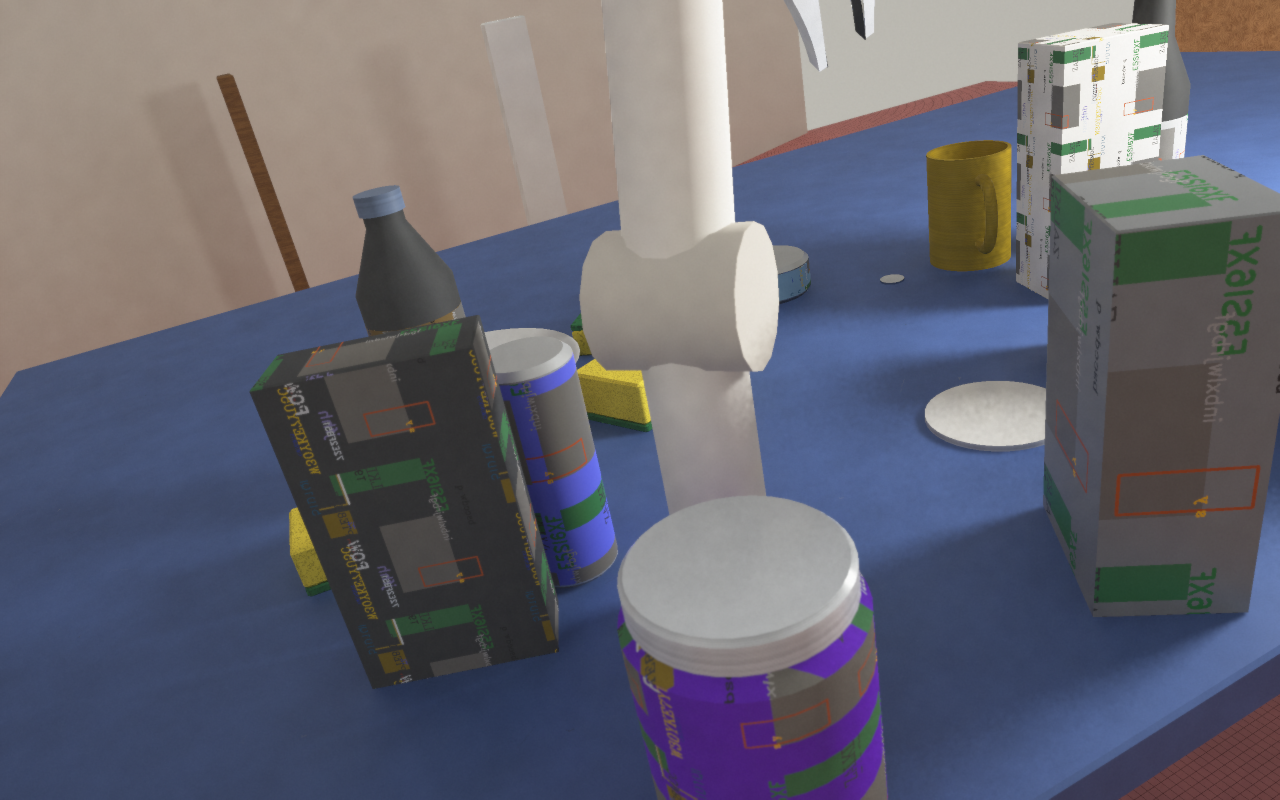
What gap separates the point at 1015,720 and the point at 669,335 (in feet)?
0.692

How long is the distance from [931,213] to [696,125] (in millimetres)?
556

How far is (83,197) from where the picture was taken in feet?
8.793

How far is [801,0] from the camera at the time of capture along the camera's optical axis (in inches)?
21.94

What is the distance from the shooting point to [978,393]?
59.2cm

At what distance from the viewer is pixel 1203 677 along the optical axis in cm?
35.6

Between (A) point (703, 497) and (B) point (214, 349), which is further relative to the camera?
(B) point (214, 349)

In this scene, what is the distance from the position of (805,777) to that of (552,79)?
4.053 m

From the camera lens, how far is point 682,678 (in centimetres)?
26.3

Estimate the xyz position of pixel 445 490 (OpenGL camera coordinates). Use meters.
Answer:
(-0.088, -0.041, -0.394)

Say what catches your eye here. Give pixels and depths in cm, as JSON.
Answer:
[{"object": "mug", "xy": [969, 205], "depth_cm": 78.2}, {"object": "jar", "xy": [753, 654], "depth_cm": 25.1}]

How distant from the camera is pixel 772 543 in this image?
0.288m

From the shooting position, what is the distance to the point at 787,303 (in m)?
0.817

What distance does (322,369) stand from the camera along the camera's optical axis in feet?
1.223

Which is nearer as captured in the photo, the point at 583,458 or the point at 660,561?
the point at 660,561

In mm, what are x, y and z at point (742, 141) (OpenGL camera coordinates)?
(602, 1519, -5110)

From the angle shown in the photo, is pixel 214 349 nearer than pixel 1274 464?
No

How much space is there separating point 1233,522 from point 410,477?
1.157 feet
